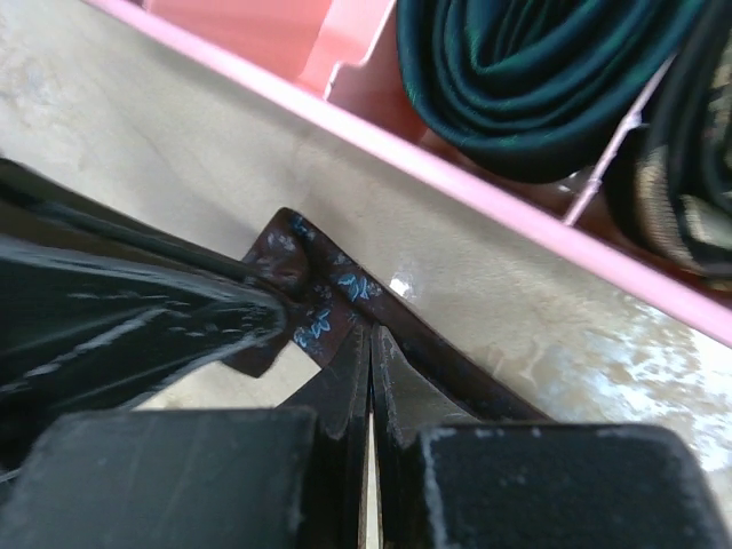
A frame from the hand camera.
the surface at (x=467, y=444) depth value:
3.2 centimetres
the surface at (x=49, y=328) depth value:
10.5 centimetres
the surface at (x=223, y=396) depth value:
22.1 centimetres
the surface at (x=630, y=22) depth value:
8.6 centimetres
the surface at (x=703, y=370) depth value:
14.8 centimetres
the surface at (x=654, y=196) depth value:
9.0 centimetres
